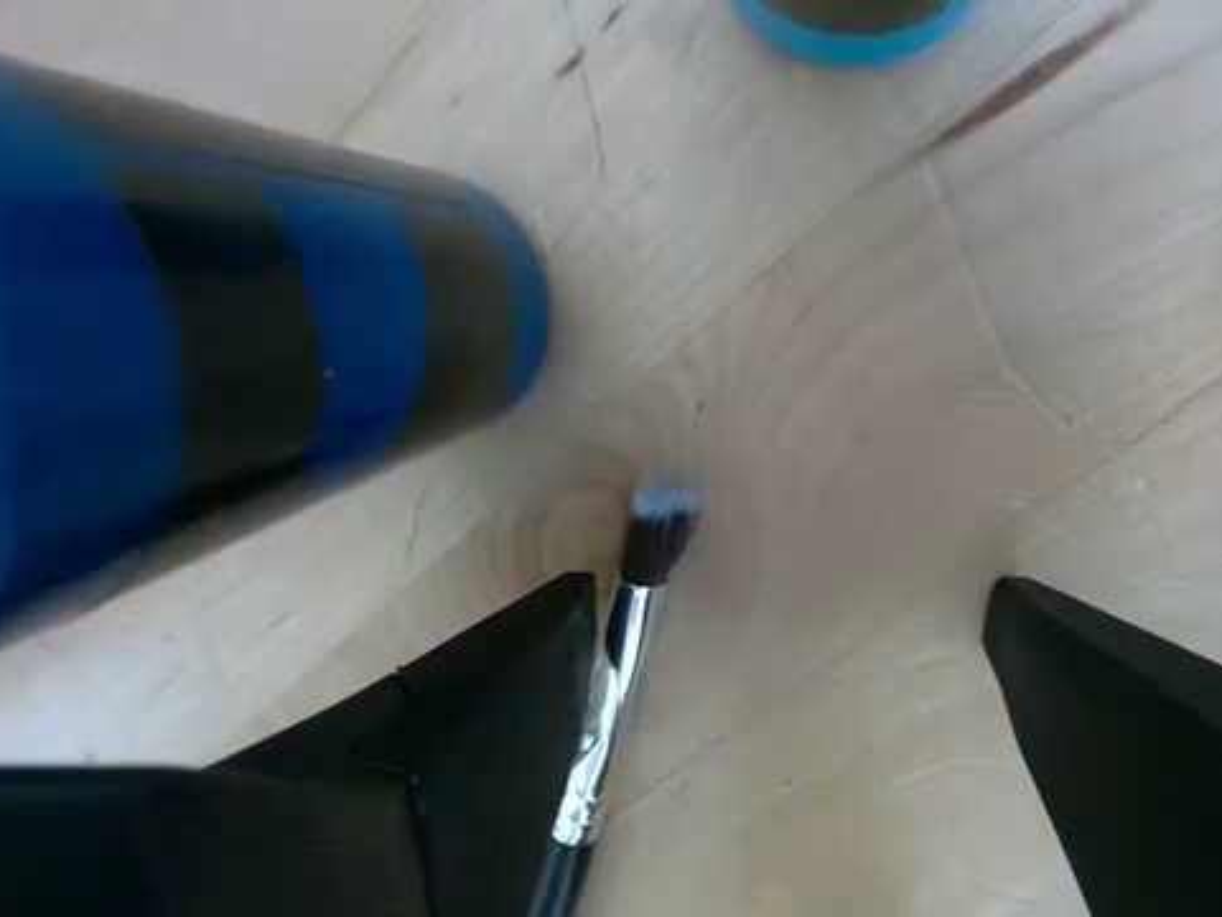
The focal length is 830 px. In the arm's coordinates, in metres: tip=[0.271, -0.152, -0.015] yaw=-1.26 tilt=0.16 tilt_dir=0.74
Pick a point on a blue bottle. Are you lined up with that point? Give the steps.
Blue bottle: pixel (176, 383)
Going straight down, the gripper lands at: (794, 610)
Offset right in the picture: about -0.037 m
Offset up in the picture: about 0.036 m
Picture right, in the arm's axes = (cos(yaw), sin(yaw)) = (cos(-1.26), sin(-1.26)) = (0.306, -0.952)
Picture up, in the arm's axes = (-sin(yaw), cos(yaw)) = (0.952, 0.306)
Move = offset right * picture right + offset up * picture up = -0.037 * (0.306, -0.952) + 0.036 * (0.952, 0.306) = (0.023, 0.046) m
Goal = tip + move = (0.271, -0.152) + (0.023, 0.046) = (0.294, -0.106) m
Length of the move = sqrt(0.023^2 + 0.046^2) = 0.051 m
Lined up (within 0.02 m)? 0.051 >= 0.02, so no
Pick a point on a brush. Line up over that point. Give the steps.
Brush: pixel (609, 668)
Going straight down, the gripper lands at: (794, 610)
Offset right in the picture: about -0.025 m
Offset up in the picture: about -0.008 m
Picture right, in the arm's axes = (cos(yaw), sin(yaw)) = (cos(-1.26), sin(-1.26)) = (0.306, -0.952)
Picture up, in the arm's axes = (-sin(yaw), cos(yaw)) = (0.952, 0.306)
Move = offset right * picture right + offset up * picture up = -0.025 * (0.306, -0.952) + (-0.008) * (0.952, 0.306) = (-0.015, 0.021) m
Goal = tip + move = (0.271, -0.152) + (-0.015, 0.021) = (0.256, -0.131) m
Length of the move = sqrt((-0.015)^2 + 0.021^2) = 0.026 m
Already lined up (within 0.02 m)? 0.026 >= 0.02, so no
